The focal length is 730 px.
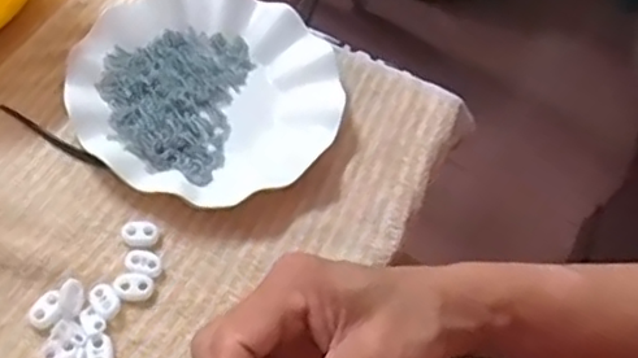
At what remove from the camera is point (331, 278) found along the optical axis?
33.7 cm

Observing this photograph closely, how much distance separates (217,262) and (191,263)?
16 mm

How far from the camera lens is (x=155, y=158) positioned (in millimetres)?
450

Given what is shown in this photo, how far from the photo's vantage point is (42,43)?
502mm

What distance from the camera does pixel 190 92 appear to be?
49.2cm

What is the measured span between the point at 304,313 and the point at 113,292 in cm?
13.4

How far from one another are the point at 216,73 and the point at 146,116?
0.069m

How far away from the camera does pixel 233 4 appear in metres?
0.535

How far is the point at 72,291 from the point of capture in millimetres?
405

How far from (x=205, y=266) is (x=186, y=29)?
188 millimetres

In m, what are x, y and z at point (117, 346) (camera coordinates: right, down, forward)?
(-0.112, 0.092, 0.403)

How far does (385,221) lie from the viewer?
47.7 centimetres

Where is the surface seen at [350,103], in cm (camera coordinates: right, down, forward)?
(1.9, -5.4, 51.5)

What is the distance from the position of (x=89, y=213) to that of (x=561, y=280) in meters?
0.264

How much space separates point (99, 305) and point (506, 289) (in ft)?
0.694

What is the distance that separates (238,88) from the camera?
19.98 inches

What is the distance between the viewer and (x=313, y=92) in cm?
51.0

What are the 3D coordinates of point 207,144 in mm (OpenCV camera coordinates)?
(-75, -23, 477)
